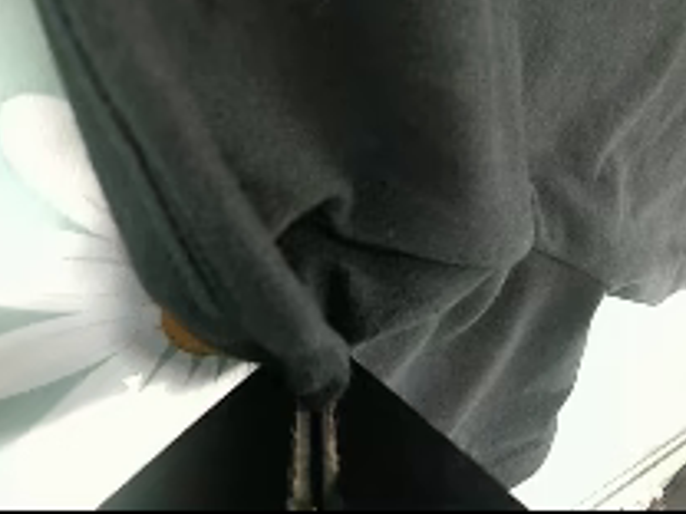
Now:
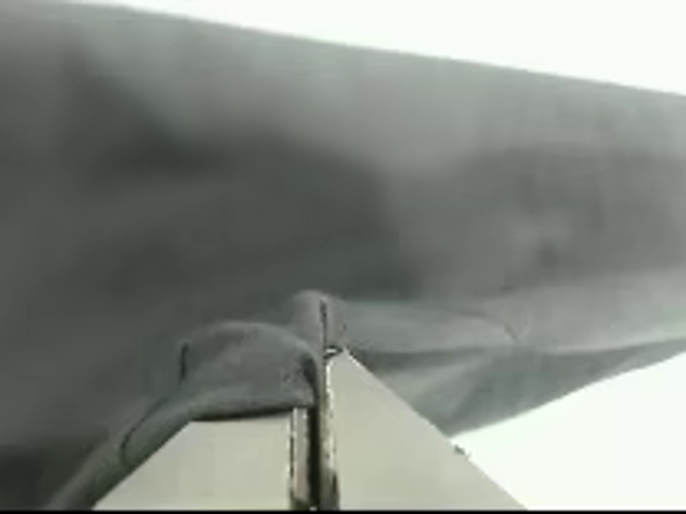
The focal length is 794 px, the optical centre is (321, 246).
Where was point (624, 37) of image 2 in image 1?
out of view
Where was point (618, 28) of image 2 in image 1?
out of view
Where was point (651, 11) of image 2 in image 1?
out of view
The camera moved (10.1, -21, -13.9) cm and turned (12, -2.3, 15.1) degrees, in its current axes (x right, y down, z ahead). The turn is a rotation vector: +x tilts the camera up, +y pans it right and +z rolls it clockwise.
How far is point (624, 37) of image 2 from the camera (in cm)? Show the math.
Same point in image 1: out of view, so can't triangulate
Depth ≈ 43.8 cm
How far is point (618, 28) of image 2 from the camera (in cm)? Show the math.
Same point in image 1: out of view, so can't triangulate
Depth ≈ 43.0 cm
